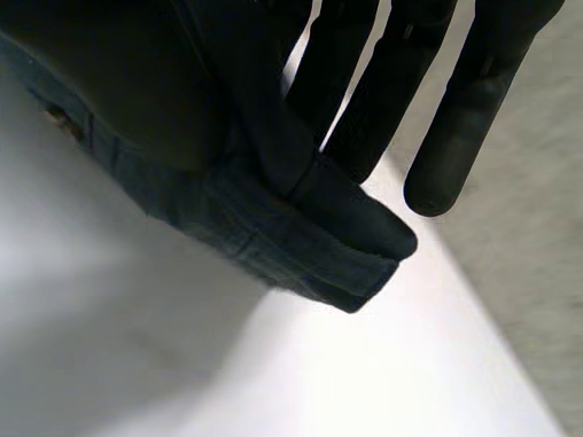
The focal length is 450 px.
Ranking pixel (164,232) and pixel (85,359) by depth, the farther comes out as pixel (164,232).
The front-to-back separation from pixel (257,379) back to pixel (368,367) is 82 mm.
